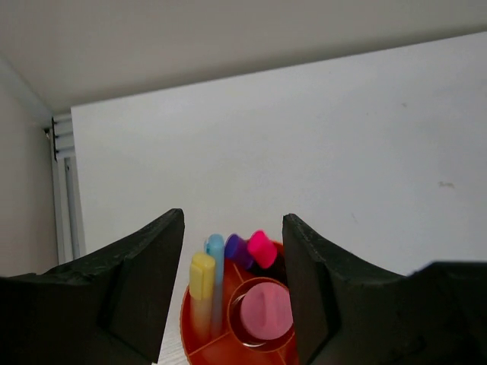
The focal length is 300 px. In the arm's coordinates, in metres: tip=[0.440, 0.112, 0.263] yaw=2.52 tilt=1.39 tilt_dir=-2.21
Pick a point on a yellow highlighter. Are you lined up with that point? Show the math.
Yellow highlighter: at (202, 270)
Where the gripper would land if lowered straight down: (225, 282)
Error right in the image ≈ -0.021 m
Error up in the image ≈ 0.003 m
Image right, in the arm's axes = (cos(yaw), sin(yaw)) = (cos(2.52), sin(2.52)) = (-0.813, 0.582)
Image up, in the arm's axes = (-sin(yaw), cos(yaw)) = (-0.582, -0.813)
Move = error right × image right + error up × image up = -0.021 × (-0.813, 0.582) + 0.003 × (-0.582, -0.813) = (0.015, -0.015) m
Goal = tip + move = (0.440, 0.112) + (0.015, -0.015) = (0.455, 0.097) m
Distance to move = √(0.015² + (-0.015)²) = 0.021 m
Lined up (within 0.02 m)? 0.021 ≥ 0.02, so no
